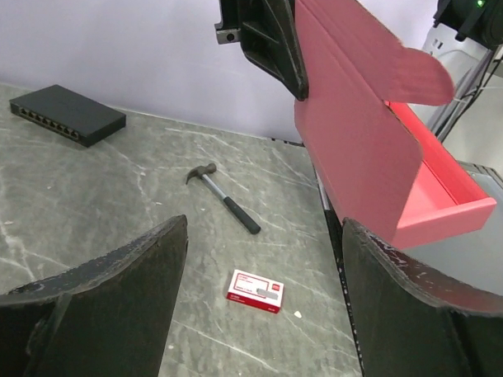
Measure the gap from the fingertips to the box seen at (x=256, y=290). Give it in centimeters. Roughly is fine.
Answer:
The box seen at (x=256, y=290) is 33 centimeters away.
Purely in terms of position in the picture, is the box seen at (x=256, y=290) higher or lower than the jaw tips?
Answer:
In the picture, the box seen at (x=256, y=290) appears lower than the jaw tips.
